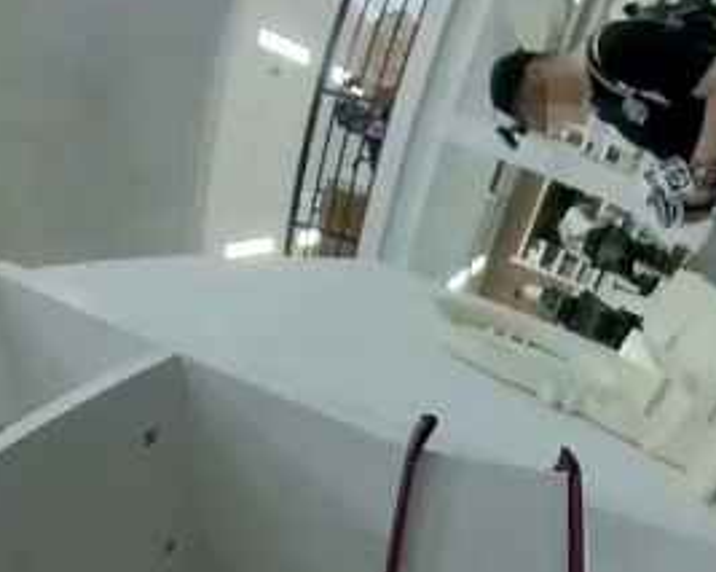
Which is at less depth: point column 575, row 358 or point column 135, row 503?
point column 135, row 503
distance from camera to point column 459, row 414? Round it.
0.77 m
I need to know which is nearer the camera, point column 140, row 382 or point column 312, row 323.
point column 140, row 382
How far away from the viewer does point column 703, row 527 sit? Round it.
0.51 m
